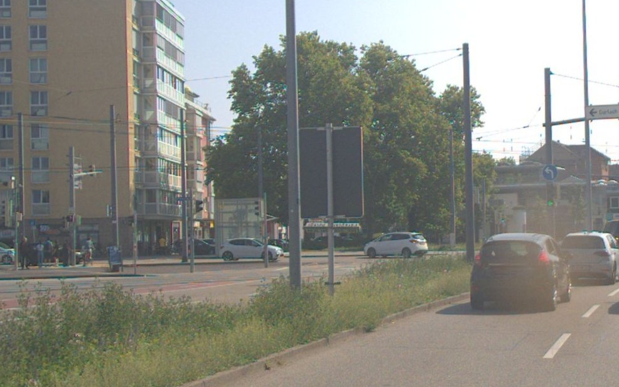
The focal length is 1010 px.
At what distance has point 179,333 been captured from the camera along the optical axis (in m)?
11.5

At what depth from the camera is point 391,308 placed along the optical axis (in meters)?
16.5

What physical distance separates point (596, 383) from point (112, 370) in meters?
4.76

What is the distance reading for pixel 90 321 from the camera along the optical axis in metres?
11.7

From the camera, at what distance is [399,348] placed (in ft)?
43.2

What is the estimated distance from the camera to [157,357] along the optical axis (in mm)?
9625

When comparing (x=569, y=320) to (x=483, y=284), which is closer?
(x=569, y=320)

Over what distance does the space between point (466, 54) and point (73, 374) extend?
80.5 ft

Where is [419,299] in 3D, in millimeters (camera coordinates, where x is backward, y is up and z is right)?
(-19115, -1908, 2072)

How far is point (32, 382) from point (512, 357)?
584 centimetres

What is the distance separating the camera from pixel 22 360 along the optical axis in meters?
10.1

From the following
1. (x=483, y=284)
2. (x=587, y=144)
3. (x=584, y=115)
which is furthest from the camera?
(x=587, y=144)

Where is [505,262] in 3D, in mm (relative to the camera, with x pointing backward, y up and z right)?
(-18857, -1241, 3679)

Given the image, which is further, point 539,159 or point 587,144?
point 587,144

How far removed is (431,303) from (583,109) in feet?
63.0

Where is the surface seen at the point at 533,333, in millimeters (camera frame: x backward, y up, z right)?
(-14907, -1994, 3358)

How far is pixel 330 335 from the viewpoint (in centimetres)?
1372

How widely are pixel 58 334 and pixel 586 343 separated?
272 inches

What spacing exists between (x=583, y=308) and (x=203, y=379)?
11.4m

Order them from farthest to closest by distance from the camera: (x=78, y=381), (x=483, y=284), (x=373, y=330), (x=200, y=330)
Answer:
1. (x=483, y=284)
2. (x=373, y=330)
3. (x=200, y=330)
4. (x=78, y=381)

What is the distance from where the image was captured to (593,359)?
11.8 metres

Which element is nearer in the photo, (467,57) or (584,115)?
(467,57)

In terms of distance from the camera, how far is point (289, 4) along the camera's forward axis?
1680cm
